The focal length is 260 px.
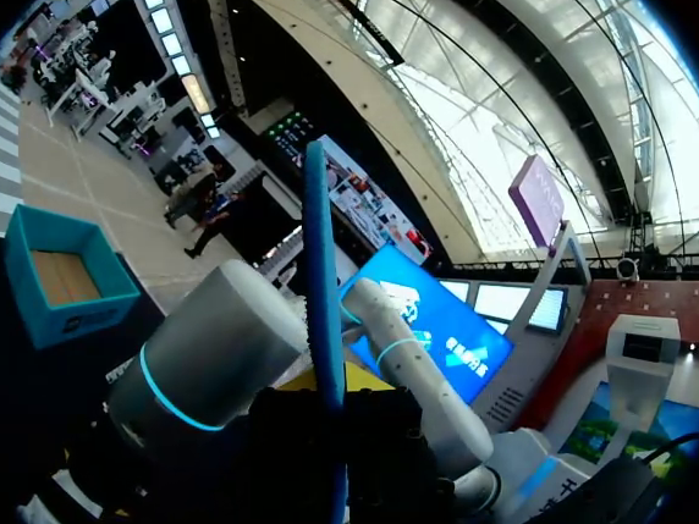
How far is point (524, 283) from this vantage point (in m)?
2.821

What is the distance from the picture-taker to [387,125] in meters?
6.483

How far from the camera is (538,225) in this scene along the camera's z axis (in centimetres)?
165.8

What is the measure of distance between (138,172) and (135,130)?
1.073 m

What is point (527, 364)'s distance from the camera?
2.118 metres

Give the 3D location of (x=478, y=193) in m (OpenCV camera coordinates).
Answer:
(3.108, -1.639, 5.521)

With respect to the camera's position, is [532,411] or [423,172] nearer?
[532,411]

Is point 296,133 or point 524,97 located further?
point 296,133

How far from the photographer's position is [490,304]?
3.231 meters

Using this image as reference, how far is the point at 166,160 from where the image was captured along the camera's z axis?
5.401 meters

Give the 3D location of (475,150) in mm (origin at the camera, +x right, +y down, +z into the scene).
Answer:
(3100, -2697, 5345)

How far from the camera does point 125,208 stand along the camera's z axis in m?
2.764

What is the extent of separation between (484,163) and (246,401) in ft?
21.928

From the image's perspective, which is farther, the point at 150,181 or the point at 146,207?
the point at 150,181

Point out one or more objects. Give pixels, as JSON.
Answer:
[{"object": "insole", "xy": [322, 282]}]

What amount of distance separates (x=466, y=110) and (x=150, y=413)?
261.78 inches

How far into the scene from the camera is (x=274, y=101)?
7062mm

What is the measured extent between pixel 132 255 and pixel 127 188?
2.037m
